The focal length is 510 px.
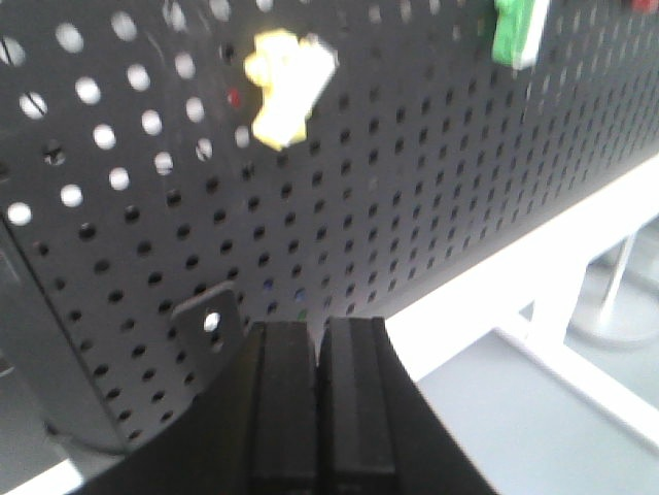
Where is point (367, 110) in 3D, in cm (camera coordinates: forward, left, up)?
(22.8, -2.3, 5.2)

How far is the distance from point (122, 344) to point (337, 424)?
0.528ft

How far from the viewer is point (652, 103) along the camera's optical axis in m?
0.381

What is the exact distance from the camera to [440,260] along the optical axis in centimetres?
32.2

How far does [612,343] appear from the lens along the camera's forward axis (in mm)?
1321

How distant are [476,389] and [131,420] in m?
1.173

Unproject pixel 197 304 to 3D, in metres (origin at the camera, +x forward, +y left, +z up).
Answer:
(0.221, 0.051, -0.034)

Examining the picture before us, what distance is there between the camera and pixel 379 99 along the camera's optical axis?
22.9 cm

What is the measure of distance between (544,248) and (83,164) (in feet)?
1.060

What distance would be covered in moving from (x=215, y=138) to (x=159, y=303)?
0.074 m

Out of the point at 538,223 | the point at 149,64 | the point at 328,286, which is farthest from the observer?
the point at 538,223

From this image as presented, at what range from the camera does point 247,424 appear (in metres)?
0.074

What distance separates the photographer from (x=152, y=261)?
202mm

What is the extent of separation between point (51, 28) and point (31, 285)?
0.285ft

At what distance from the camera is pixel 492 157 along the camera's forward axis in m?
0.299

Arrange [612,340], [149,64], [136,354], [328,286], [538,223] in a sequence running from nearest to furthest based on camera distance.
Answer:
[149,64], [136,354], [328,286], [538,223], [612,340]

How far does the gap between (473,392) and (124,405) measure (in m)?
1.176

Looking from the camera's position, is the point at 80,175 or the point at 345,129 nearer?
the point at 80,175

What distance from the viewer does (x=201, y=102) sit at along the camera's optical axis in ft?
0.599

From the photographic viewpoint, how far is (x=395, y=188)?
263 millimetres

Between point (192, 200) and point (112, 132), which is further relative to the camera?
point (192, 200)

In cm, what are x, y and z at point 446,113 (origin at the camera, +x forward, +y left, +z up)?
(25.8, -6.6, 5.7)
